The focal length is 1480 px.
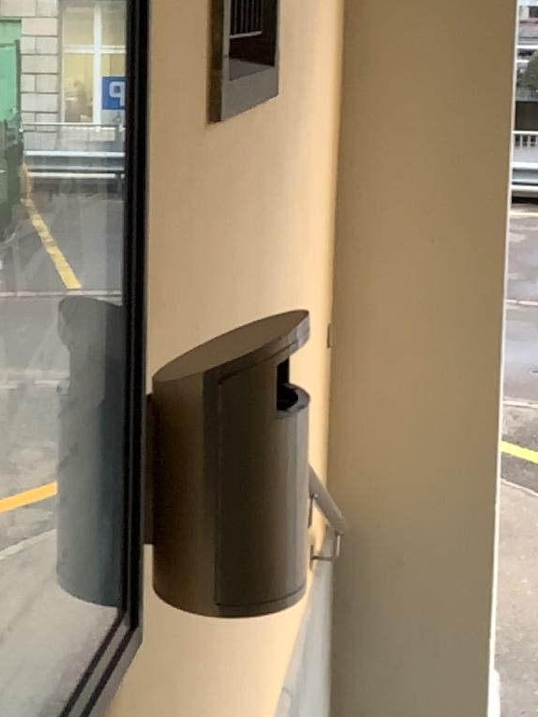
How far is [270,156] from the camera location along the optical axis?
276cm

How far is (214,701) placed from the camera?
7.68ft

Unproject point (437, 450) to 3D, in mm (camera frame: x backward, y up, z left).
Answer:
(-4201, -247, -466)

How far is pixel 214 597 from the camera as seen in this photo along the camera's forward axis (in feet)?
5.57

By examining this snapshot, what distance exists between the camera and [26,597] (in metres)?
1.21

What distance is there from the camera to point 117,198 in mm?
1394

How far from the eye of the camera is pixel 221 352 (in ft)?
5.54

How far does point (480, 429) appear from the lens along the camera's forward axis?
4.21m

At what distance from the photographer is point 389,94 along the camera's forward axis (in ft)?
13.1

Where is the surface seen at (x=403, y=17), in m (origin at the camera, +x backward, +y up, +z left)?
(-3.96, 0.92, -0.37)

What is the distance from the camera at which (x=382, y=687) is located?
4.37 m
